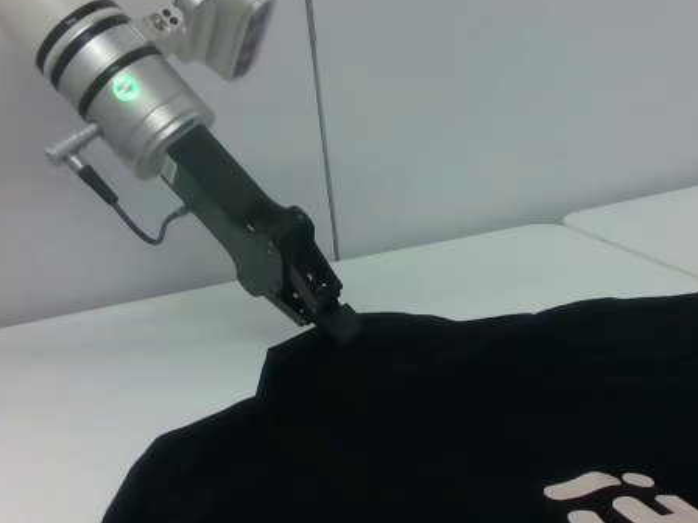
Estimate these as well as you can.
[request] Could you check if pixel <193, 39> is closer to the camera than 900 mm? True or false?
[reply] true
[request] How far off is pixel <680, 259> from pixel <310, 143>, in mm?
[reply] 305 mm
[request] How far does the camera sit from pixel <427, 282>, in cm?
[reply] 72.2 cm
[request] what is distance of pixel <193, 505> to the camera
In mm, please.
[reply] 428 mm
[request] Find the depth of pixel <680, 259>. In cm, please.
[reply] 70.6 cm
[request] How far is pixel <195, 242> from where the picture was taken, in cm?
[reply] 77.0 cm
